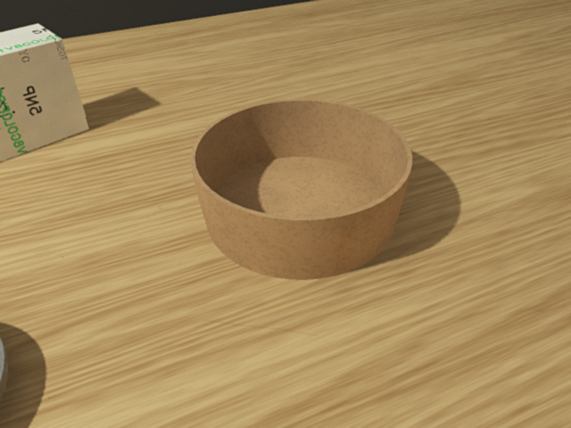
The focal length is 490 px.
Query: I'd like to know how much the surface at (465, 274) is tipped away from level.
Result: 0 degrees
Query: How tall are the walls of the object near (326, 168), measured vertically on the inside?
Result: 3.7cm
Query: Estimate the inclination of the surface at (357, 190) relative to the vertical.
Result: 90 degrees
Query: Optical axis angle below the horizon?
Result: 40 degrees
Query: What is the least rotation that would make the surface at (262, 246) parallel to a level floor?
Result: 85 degrees
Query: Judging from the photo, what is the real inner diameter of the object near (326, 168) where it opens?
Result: 10.4cm
